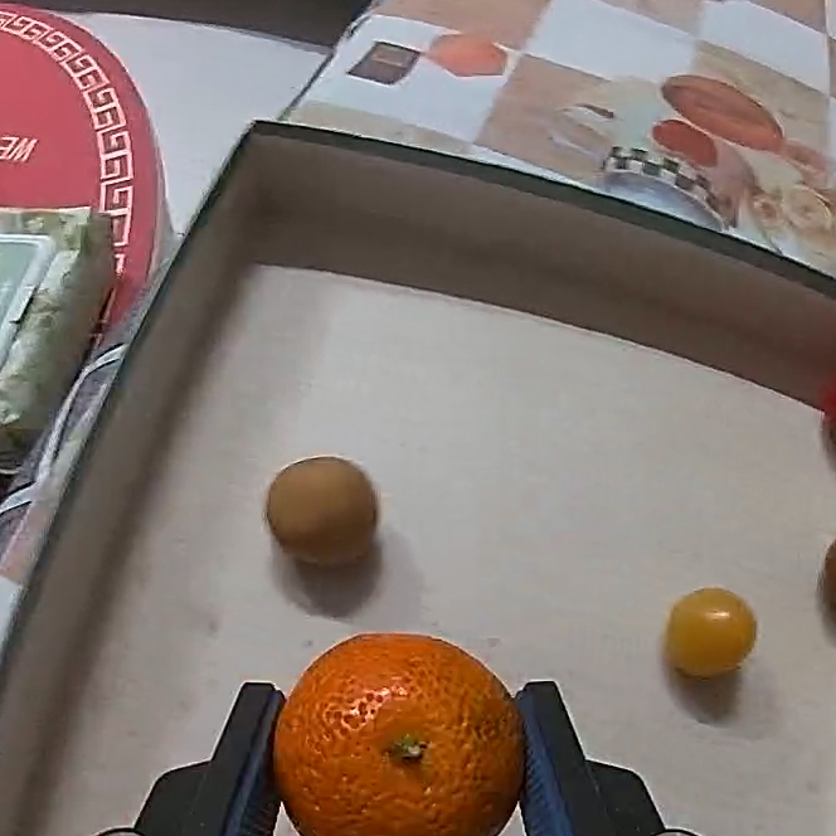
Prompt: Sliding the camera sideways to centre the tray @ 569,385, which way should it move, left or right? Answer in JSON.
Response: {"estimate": "right"}

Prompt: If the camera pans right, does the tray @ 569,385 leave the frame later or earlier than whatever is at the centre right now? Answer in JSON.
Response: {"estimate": "later"}

